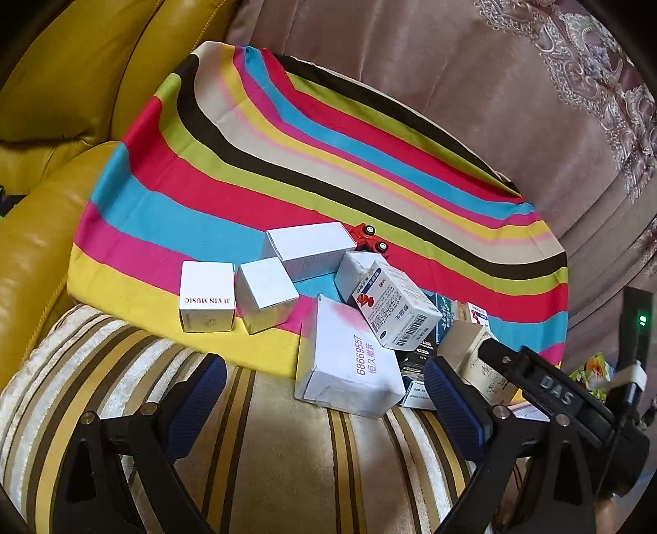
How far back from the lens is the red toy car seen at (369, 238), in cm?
I'd say 27.8 centimeters.
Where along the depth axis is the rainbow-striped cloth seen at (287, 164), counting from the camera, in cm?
Looks like 36.7 centimeters.
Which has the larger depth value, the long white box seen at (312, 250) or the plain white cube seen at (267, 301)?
The long white box sits farther back.
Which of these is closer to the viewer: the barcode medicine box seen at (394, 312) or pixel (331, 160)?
That's the barcode medicine box seen at (394, 312).
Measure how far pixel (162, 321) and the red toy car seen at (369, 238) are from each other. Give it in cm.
Looks like 22.4 centimeters.
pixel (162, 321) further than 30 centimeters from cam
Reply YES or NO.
NO.
